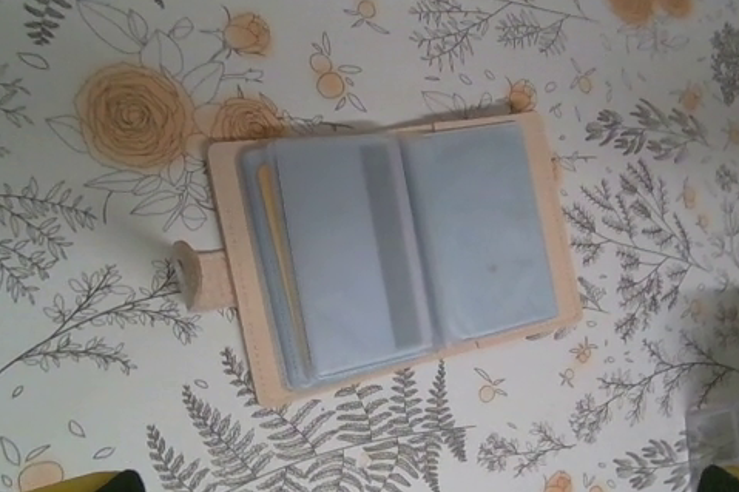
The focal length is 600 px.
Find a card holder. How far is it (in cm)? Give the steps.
Location: (389, 252)
Edge pixels: (374, 134), (420, 359)
Size in pixels = √((420 - 374)² + (359 - 134)²) = 230 px
Actual size ≈ 9.6 cm
Depth = focal length × actual size / size in pixels = 600 × 9.6 / 230 = 25.0 cm
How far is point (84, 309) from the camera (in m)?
0.21
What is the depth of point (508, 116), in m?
0.29
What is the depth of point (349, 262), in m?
0.24
